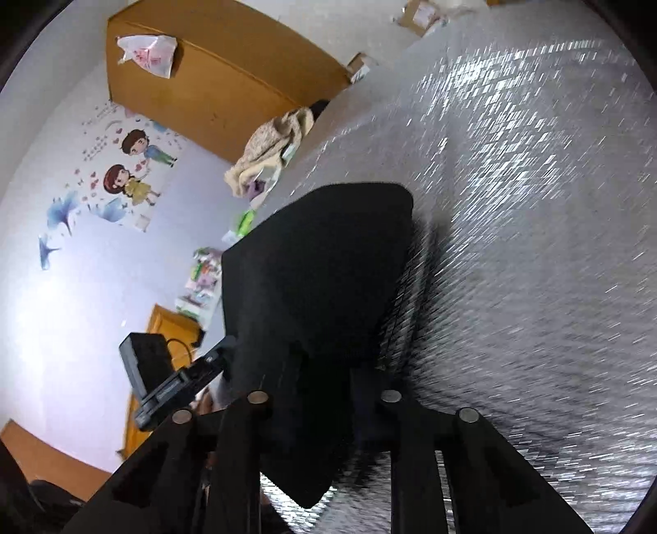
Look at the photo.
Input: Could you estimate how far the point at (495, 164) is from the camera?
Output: 4.9 in
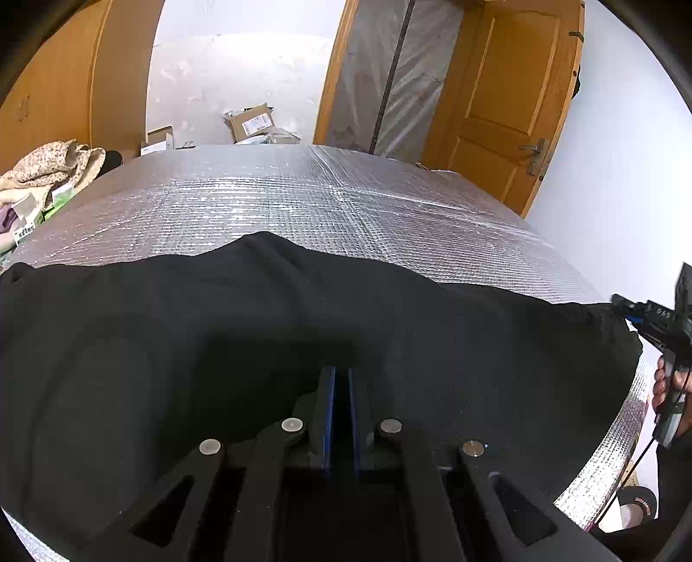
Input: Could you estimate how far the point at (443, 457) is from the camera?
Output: 2.5 in
